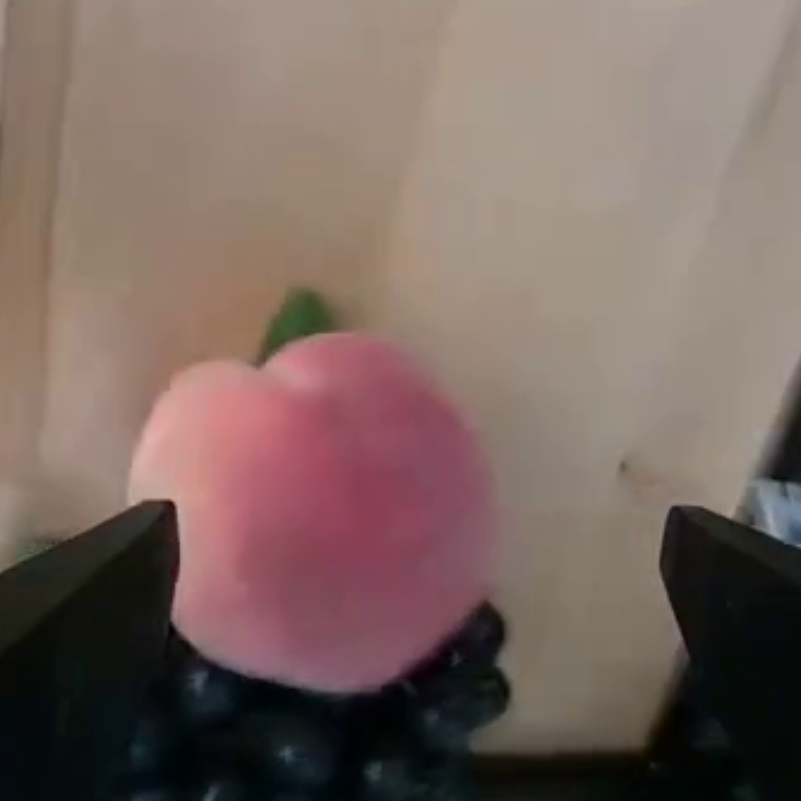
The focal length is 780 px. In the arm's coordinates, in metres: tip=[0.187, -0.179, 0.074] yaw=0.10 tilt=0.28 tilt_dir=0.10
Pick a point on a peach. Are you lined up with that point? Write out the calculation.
Peach: pixel (312, 509)
Spot straight below the gripper: (328, 393)
Gap right in the image ≈ -0.007 m
Gap up in the image ≈ -0.021 m
Image right, in the arm's axes = (cos(yaw), sin(yaw)) = (cos(0.10), sin(0.10)) = (0.995, 0.100)
Image up, in the arm's axes = (-sin(yaw), cos(yaw)) = (-0.100, 0.995)
Move = gap right × image right + gap up × image up = -0.007 × (0.995, 0.100) + (-0.021) × (-0.100, 0.995) = (-0.005, -0.022) m
New position = tip + move = (0.187, -0.179) + (-0.005, -0.022) = (0.182, -0.201) m
Length of the move = √((-0.005)² + (-0.022)²) = 0.023 m
Lined up (within 0.02 m)? 0.023 ≥ 0.02, so no
